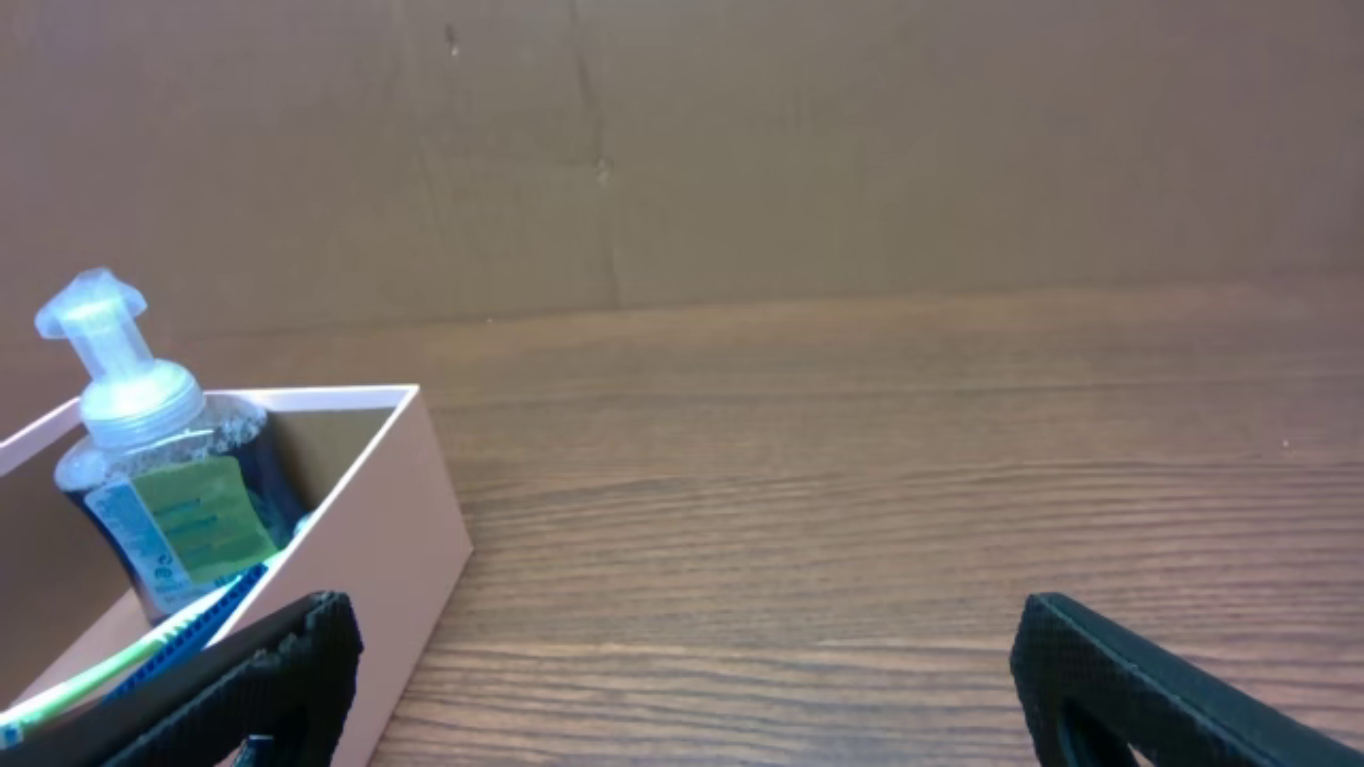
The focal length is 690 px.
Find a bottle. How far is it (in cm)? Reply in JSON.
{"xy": [173, 471], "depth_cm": 29.8}
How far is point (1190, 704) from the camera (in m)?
0.06
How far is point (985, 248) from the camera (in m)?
0.58
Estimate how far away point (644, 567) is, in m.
0.35
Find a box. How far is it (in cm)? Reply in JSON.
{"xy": [380, 550], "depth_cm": 28.3}
